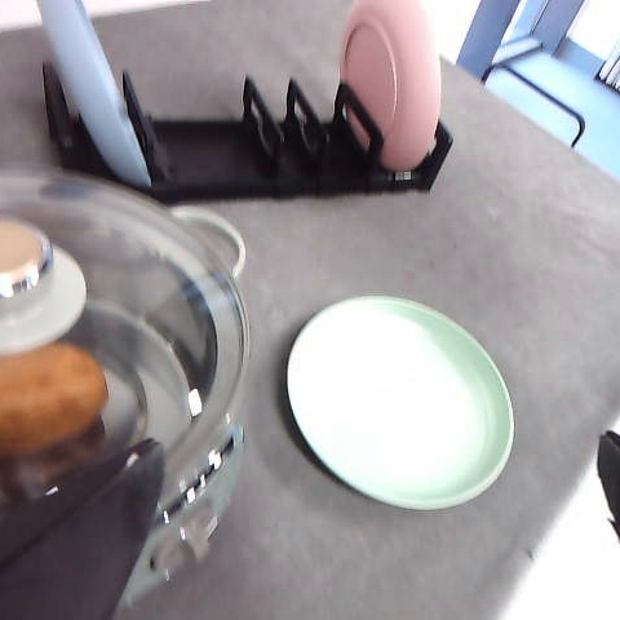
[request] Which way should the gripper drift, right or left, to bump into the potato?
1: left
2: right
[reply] 1
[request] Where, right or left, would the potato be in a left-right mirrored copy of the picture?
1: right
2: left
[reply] 1
